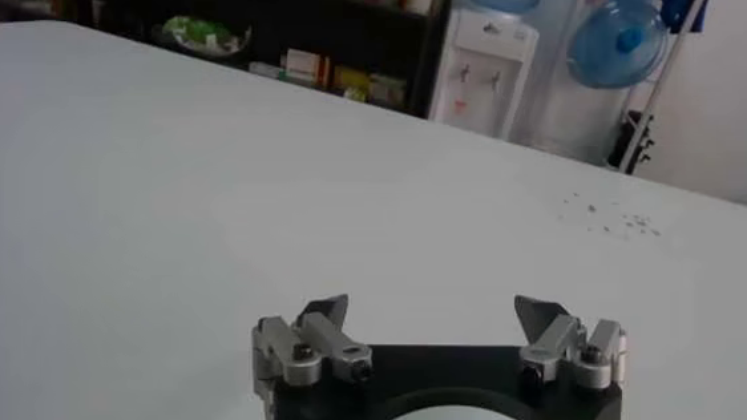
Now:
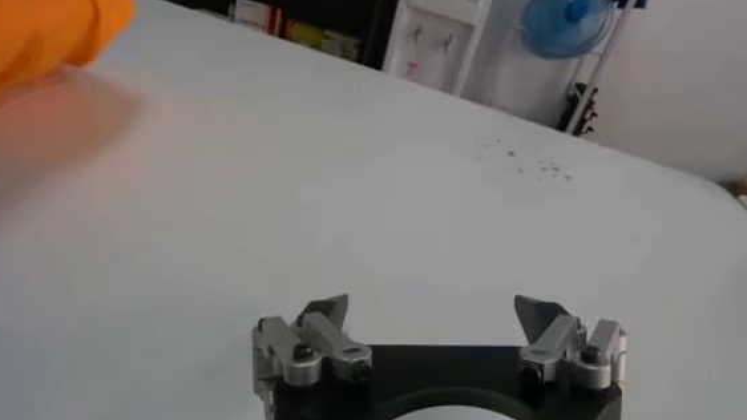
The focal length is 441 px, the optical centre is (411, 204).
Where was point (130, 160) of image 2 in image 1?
[222, 248]
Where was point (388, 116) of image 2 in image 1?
[459, 175]
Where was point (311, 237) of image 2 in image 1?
[407, 327]
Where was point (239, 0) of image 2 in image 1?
[291, 51]
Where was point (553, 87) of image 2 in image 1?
[606, 116]
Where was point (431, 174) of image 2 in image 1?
[514, 240]
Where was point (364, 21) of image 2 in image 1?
[410, 63]
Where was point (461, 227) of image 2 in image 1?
hidden
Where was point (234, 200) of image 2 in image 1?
[325, 287]
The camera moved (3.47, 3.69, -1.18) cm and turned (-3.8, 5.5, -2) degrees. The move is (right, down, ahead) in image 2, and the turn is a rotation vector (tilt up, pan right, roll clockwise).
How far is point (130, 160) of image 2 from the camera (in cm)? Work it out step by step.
Same point in image 1: (222, 248)
Lens distortion: small
With the camera's turn undone = (222, 248) rotated by (3.8, -5.5, 2) degrees = (169, 212)
Parallax in y = 212 - 160 = 52 px
Pixels from centre = 212 - 204 = 8 px
Depth = (focal length * move down - pixels from centre * move ahead) / parallax = (441 * 3.69 - 8 * (-1.18)) / 52 = (1627.29 - (-9.44)) / 52 = 1636.73 / 52 = 31.5 cm
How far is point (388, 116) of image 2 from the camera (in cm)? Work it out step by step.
Same point in image 1: (459, 175)
Lens distortion: small
With the camera's turn undone = (459, 175) rotated by (3.8, -5.5, 2) degrees = (418, 147)
Parallax in y = 147 - 116 = 31 px
Pixels from centre = 147 - 204 = -57 px
Depth = (focal length * move down - pixels from centre * move ahead) / parallax = (441 * 3.69 - (-57) * (-1.18)) / 31 = (1627.29 - 67.26) / 31 = 1560.03 / 31 = 50.3 cm
